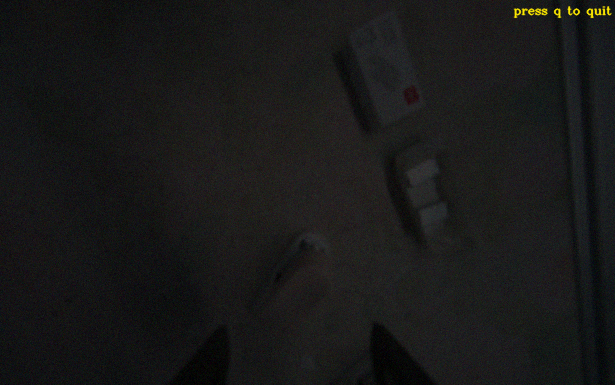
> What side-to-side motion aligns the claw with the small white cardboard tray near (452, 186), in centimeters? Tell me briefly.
11.0 centimeters to the right, approximately.
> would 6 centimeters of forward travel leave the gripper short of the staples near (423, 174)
Yes
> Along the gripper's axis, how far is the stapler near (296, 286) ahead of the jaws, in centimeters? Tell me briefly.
The stapler near (296, 286): 3.5 centimeters.
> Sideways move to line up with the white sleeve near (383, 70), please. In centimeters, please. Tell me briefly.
Should be 5.3 centimeters to the right.
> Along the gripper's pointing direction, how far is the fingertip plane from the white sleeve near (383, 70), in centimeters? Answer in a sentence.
I'd say 9.2 centimeters.
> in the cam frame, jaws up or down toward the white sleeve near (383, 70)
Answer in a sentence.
Go up.
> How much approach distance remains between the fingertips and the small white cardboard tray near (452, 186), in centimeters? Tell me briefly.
About 8.0 centimeters along the axis.
